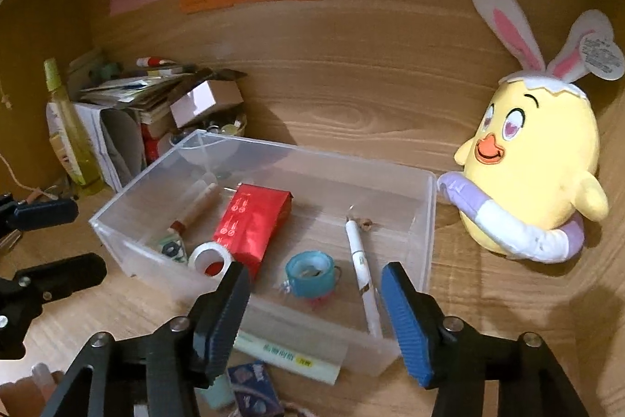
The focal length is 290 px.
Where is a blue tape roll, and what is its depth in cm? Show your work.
Pixel: (310, 268)
Opposite edges: (284, 272), (337, 277)
Span in the image = sqrt((337 - 284)**2 + (277 - 272)**2) = 53 px
True span ~ 4.0 cm
Depth = focal length * true span / span in the image = 290 * 4.0 / 53 = 21.9 cm
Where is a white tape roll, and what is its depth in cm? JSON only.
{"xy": [208, 259], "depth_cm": 22.3}
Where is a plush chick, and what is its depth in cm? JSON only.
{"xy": [535, 160], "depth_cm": 16.9}
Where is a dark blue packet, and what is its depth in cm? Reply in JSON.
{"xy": [257, 393], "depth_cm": 14.9}
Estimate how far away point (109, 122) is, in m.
0.277
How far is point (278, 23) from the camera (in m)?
0.299
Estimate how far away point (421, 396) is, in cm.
15.5
